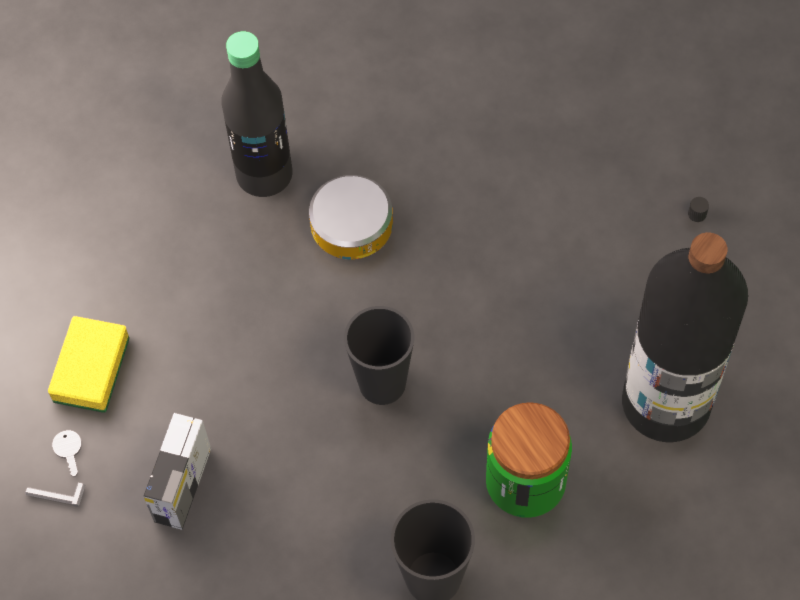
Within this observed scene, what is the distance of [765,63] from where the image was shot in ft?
6.32

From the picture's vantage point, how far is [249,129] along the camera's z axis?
1.75 metres

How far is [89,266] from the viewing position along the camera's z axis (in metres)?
1.83

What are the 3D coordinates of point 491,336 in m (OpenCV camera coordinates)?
(0.092, 0.037, 1.783)

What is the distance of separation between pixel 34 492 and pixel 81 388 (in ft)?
0.36

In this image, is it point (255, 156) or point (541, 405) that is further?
point (255, 156)

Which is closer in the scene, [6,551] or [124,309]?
[6,551]

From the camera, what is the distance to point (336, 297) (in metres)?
1.81

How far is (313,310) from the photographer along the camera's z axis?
5.908 ft

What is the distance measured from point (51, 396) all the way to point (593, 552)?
1.794ft

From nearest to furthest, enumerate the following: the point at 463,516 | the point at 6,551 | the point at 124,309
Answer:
the point at 463,516 → the point at 6,551 → the point at 124,309

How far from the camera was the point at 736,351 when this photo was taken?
5.807 ft

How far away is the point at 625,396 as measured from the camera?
1721 millimetres

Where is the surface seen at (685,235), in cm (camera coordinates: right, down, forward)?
(29.3, -6.6, 183.1)

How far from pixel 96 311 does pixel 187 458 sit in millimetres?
232

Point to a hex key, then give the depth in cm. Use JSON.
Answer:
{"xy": [58, 496], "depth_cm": 170.7}

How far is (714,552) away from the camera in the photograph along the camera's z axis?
1676 millimetres

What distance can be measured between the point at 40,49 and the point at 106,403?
1.449ft

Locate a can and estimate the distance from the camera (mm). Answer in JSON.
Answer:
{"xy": [351, 217], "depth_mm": 1809}
